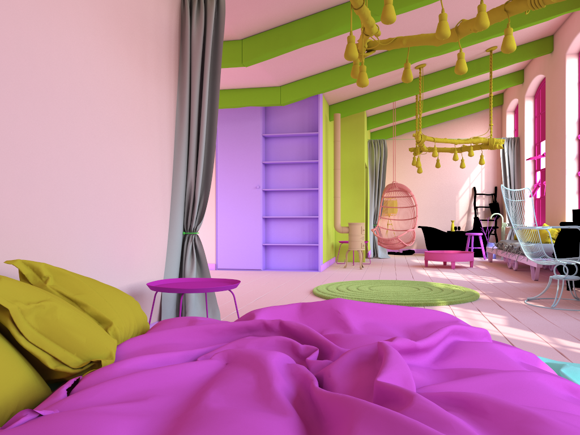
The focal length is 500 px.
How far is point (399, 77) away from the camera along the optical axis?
29.5ft

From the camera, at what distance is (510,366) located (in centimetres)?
169

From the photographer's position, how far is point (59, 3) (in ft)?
8.61

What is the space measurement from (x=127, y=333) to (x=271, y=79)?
5883 millimetres

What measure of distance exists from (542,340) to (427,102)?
851cm

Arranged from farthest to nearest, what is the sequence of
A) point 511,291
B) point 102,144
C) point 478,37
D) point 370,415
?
point 478,37 > point 511,291 > point 102,144 > point 370,415

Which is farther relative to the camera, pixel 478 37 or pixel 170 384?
pixel 478 37

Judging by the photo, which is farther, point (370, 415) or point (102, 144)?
point (102, 144)

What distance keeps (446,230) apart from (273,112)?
21.7ft

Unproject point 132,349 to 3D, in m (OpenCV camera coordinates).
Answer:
(-0.56, 0.45, 1.80)

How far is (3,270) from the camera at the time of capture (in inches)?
88.4

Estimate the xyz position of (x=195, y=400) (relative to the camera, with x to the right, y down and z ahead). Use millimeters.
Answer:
(-252, 469, 1332)

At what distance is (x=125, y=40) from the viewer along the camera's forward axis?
10.7 feet

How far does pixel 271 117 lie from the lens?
28.9 feet

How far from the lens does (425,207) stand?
13.4m

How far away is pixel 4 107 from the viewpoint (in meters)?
2.25

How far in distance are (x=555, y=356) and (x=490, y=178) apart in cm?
1068

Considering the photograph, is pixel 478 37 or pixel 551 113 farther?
pixel 551 113

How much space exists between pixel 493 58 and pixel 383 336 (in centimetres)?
855

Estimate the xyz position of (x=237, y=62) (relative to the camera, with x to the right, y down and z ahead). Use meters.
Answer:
(-0.60, -1.84, 5.76)

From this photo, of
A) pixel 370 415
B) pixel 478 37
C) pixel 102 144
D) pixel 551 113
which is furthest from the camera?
pixel 551 113

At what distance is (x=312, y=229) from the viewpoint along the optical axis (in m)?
8.69

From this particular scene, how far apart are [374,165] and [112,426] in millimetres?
11040
